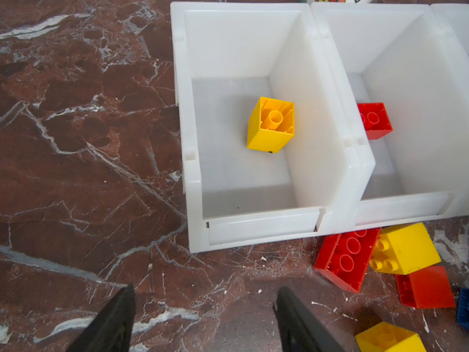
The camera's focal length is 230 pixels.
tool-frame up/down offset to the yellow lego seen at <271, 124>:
up by 3.2 cm
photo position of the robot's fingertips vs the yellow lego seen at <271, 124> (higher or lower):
lower
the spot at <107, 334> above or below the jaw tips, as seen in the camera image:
below
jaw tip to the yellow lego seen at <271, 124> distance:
14.9 cm
